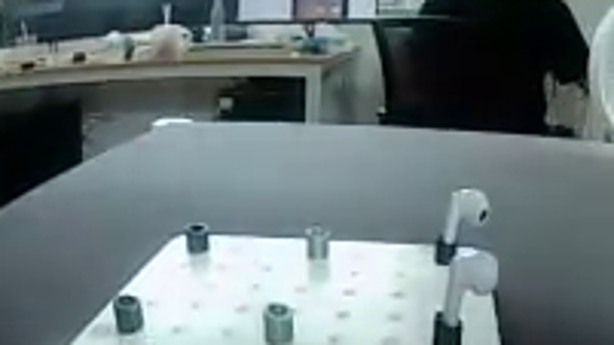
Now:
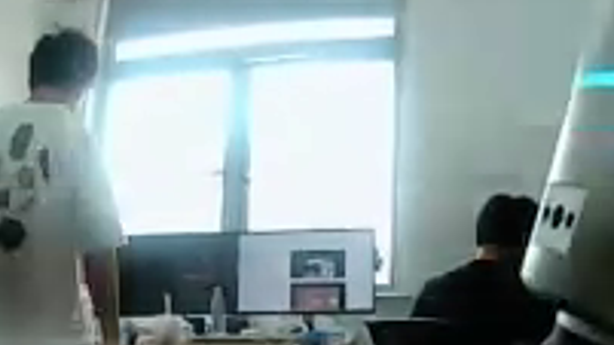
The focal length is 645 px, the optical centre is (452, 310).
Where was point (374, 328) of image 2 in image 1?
[378, 26]
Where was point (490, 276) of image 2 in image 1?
out of view
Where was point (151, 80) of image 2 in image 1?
out of view
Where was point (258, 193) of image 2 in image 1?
out of view
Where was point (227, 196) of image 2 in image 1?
out of view
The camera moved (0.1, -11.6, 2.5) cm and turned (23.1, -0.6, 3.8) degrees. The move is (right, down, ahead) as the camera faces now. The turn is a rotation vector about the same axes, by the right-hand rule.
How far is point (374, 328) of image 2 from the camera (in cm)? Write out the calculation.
Same point in image 1: (378, 26)
Lens distortion: too large to triangulate
Depth ≈ 177.3 cm
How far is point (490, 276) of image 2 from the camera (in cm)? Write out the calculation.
Same point in image 1: out of view, so can't triangulate
Depth ≈ 185.5 cm
